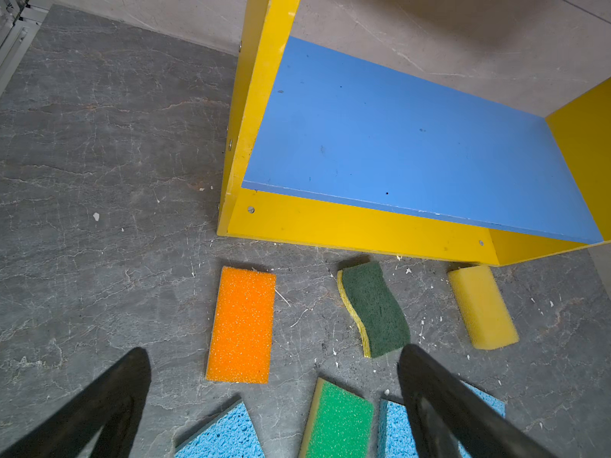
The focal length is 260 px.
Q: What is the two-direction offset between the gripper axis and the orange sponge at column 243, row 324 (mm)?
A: left by 37, then down by 149
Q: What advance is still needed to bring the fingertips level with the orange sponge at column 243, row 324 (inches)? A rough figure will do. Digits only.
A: 6
